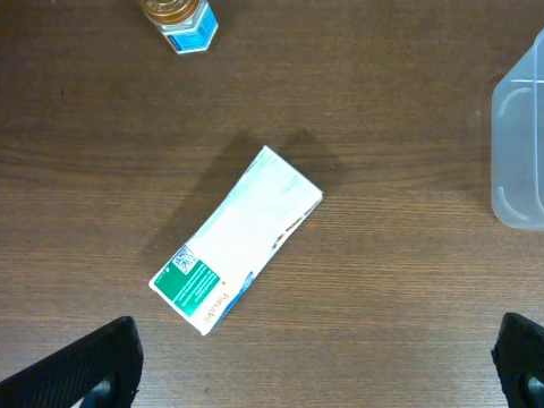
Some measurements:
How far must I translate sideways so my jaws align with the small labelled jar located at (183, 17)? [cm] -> 9.4 to the left
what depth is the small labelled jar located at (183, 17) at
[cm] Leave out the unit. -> 24.9
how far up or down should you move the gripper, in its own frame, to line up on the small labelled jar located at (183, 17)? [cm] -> 7.7 up
